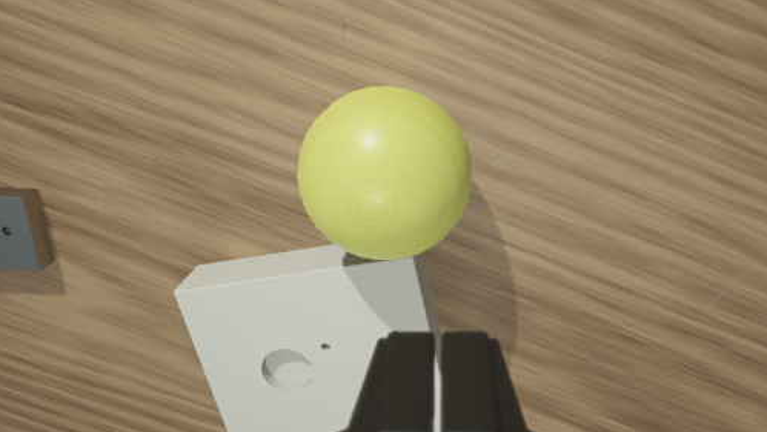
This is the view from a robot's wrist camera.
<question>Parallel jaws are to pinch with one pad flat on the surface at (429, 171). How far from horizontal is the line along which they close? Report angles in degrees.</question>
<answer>approx. 50°</answer>
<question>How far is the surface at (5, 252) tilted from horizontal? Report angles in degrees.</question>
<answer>approx. 0°</answer>
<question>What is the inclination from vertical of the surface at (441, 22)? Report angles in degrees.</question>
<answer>approx. 90°</answer>
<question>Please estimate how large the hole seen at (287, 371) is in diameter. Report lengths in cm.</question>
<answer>approx. 2.4cm</answer>
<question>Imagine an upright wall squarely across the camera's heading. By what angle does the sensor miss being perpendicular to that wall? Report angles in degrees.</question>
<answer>approx. 24°</answer>
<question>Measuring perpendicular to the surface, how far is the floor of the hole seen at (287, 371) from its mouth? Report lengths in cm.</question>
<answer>approx. 0.6cm</answer>
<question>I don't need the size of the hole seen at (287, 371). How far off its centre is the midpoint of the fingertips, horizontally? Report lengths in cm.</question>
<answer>approx. 13.8cm</answer>
